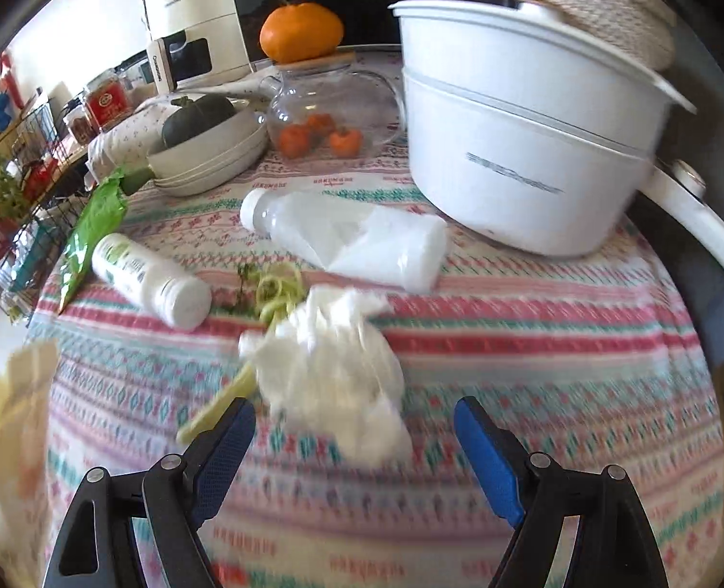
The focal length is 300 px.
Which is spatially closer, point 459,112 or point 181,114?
point 459,112

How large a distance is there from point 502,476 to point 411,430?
86 mm

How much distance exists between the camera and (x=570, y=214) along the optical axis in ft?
0.526

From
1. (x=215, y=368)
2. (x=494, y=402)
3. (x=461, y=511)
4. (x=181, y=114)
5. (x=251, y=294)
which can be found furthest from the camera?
(x=181, y=114)

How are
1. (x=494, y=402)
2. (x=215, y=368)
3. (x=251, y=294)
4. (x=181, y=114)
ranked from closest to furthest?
1. (x=494, y=402)
2. (x=215, y=368)
3. (x=251, y=294)
4. (x=181, y=114)

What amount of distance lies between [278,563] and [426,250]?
0.658 ft

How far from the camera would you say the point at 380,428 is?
118mm

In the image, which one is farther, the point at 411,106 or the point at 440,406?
the point at 411,106

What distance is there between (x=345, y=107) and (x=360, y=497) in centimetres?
33.4

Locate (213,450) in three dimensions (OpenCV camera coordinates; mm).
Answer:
(-45, 46, 72)

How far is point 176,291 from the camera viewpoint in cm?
17.0

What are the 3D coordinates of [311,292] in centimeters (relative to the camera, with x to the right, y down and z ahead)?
(-2.8, -0.1, 16.5)

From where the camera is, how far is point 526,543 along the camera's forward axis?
0.126ft

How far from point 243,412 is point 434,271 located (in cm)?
14.1

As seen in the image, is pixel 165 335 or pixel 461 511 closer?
pixel 461 511

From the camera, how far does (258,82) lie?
1.094 feet

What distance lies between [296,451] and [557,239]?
0.225 m

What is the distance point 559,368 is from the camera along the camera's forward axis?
15.6 cm

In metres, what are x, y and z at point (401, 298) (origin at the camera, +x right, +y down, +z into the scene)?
(0.026, 0.003, 0.198)

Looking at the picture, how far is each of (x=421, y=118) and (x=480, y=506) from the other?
0.819 feet

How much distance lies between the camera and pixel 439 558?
0.103m

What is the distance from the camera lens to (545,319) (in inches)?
6.99

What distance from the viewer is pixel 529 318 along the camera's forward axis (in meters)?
0.179
